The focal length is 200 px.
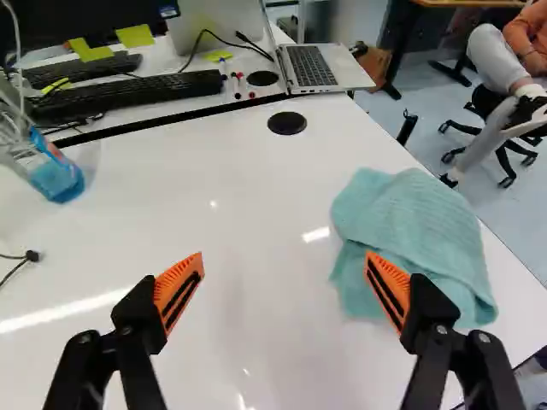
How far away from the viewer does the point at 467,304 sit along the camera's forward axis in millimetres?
208

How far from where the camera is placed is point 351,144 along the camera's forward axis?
16.47 inches

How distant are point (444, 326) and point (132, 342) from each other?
0.526 ft

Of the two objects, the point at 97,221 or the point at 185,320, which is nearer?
the point at 185,320

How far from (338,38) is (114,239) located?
2604mm

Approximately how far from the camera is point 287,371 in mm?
211

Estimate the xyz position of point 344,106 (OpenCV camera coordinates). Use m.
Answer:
(0.153, -0.259, 0.497)

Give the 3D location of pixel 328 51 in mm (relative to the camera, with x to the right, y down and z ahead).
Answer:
(151, -513, 645)

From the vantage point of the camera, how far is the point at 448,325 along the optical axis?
0.346 feet

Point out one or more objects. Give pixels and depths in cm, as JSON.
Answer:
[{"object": "laptop", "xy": [320, 67], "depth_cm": 58.0}, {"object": "towel", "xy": [419, 225], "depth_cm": 24.6}]

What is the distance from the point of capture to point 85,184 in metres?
0.366

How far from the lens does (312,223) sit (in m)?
0.315

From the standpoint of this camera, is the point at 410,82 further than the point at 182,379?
Yes

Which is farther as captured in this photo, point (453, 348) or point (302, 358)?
point (302, 358)

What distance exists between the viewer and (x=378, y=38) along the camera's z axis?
2.073 meters

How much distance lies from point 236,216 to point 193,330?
16.1 cm

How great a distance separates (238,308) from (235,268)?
0.051 m

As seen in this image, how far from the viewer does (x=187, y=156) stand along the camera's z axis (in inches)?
15.97
